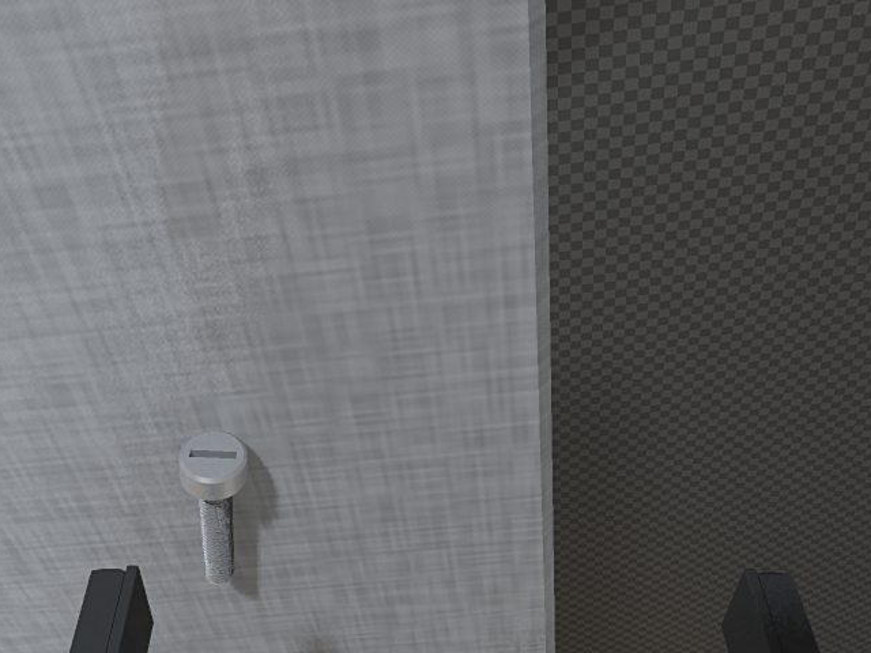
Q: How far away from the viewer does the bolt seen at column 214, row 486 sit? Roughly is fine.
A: 14 centimetres.
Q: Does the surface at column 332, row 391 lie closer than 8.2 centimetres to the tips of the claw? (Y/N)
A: Y.
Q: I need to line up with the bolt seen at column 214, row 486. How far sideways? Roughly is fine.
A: Left by 3 centimetres.
